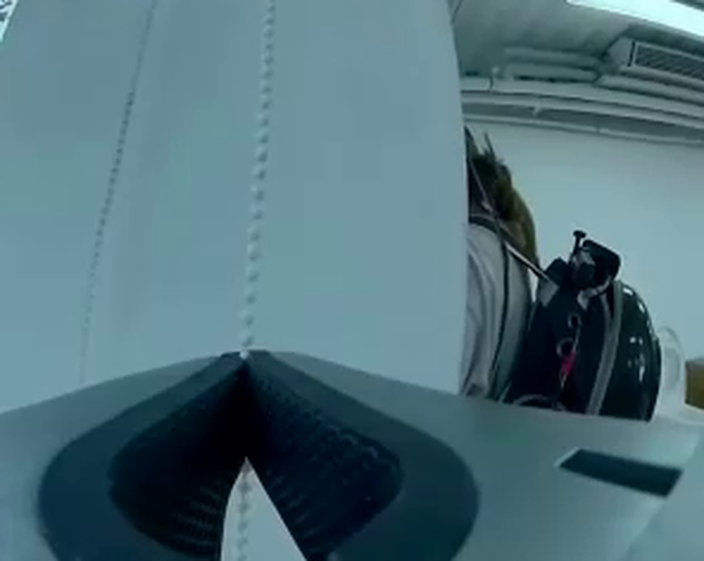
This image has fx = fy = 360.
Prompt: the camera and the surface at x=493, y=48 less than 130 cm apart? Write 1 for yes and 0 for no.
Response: 0

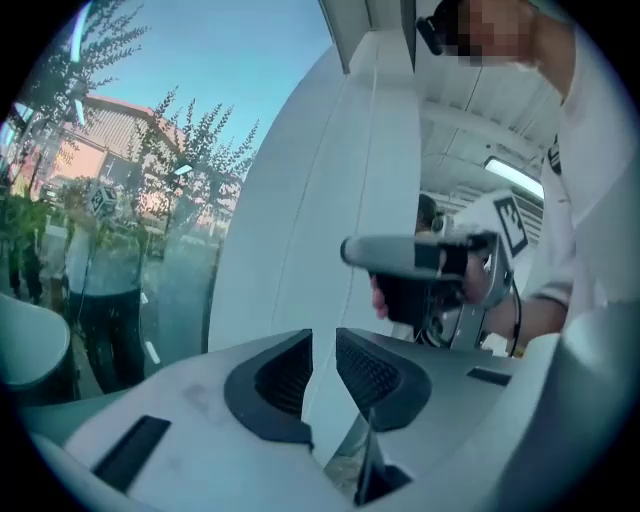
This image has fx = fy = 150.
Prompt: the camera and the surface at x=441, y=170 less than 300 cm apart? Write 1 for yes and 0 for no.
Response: 1

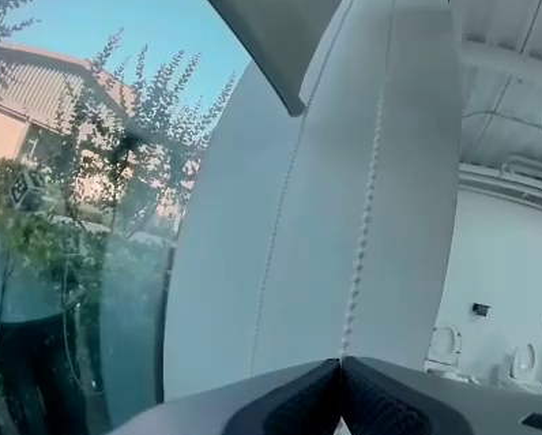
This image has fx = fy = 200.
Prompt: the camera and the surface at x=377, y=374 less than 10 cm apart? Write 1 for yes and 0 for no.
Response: 1

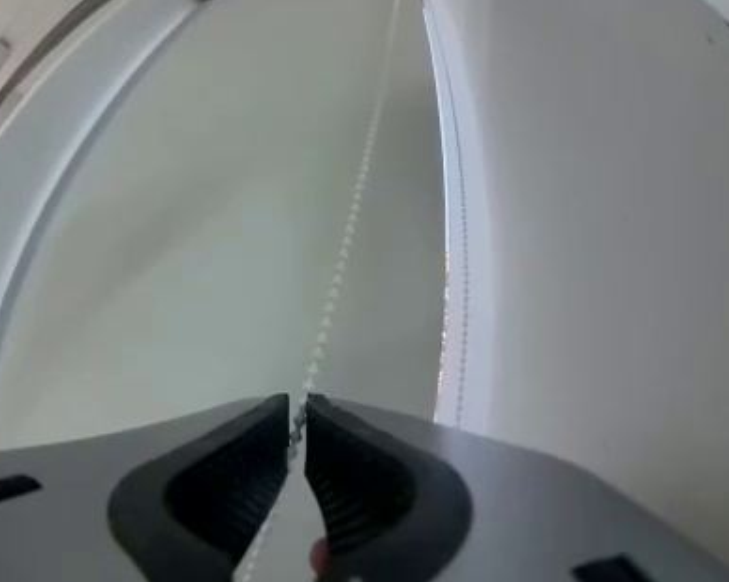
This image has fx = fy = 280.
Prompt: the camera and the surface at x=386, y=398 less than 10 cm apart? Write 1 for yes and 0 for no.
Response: 0

